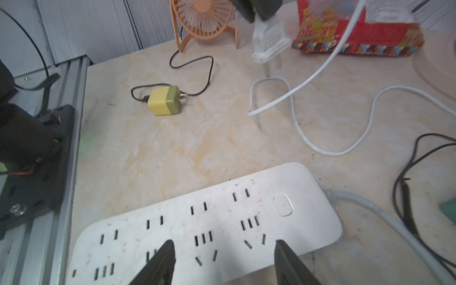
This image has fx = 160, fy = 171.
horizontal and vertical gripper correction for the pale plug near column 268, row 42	Right: 1.2 inches, up: 3.9 inches
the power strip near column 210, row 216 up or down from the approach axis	Down
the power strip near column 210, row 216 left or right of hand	Left
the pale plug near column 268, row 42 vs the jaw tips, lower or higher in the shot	Higher
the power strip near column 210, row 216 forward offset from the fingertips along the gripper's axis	1.6 inches
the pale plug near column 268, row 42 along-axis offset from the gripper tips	2.8 inches
